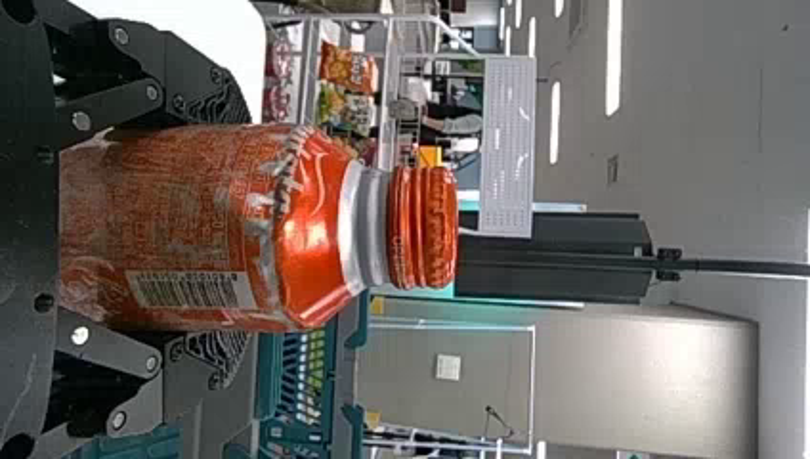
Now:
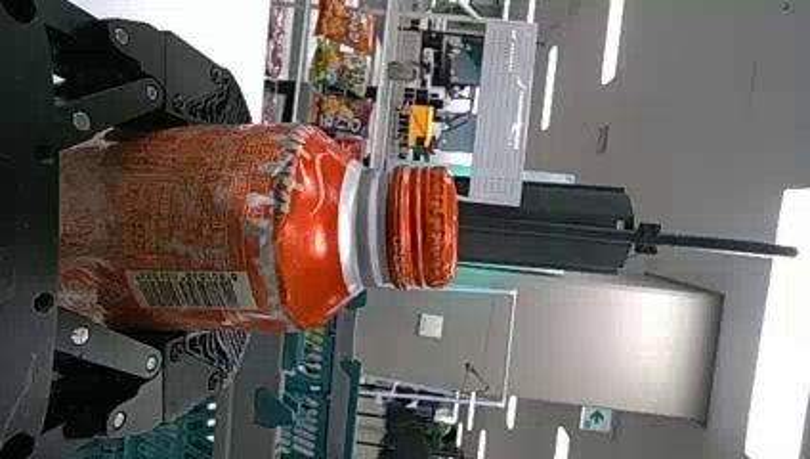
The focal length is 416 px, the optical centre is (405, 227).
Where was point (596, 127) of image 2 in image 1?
[605, 157]
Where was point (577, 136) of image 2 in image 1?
[587, 167]
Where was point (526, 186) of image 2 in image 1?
[536, 217]
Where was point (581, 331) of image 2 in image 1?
[608, 367]
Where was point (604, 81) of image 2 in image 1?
[609, 112]
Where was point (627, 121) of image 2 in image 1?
[636, 149]
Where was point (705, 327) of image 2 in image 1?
[742, 358]
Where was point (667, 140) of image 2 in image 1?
[679, 165]
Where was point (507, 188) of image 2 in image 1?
[517, 219]
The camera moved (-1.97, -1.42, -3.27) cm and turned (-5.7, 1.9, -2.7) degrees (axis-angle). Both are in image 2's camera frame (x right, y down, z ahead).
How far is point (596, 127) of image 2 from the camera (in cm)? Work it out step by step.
Same point in image 1: (605, 157)
Lens distortion: small
With the camera's turn undone = (605, 157) rotated by (5.7, -1.9, 2.7) degrees = (596, 124)
Parallax in y = 124 - 127 = -3 px, too small to triangulate
Depth ~ 422.5 cm
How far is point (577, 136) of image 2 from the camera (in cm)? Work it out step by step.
Same point in image 1: (587, 167)
Lens distortion: small
With the camera's turn undone = (587, 167) rotated by (5.7, -1.9, 2.7) degrees = (578, 134)
Parallax in y = 134 - 136 = -2 px, too small to triangulate
Depth ~ 472.8 cm
